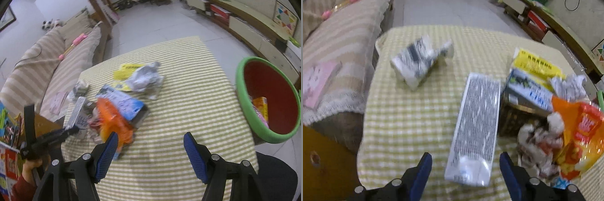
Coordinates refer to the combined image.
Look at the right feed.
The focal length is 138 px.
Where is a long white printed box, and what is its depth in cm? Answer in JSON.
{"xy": [476, 129], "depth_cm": 11.8}
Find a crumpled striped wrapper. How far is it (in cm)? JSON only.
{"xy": [418, 61], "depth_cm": 16.0}
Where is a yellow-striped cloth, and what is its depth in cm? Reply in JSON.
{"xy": [413, 122], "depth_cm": 16.1}
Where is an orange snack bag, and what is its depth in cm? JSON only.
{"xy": [581, 133], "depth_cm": 12.3}
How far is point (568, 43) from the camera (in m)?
0.901
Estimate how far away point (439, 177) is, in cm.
14.2
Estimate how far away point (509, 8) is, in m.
1.384
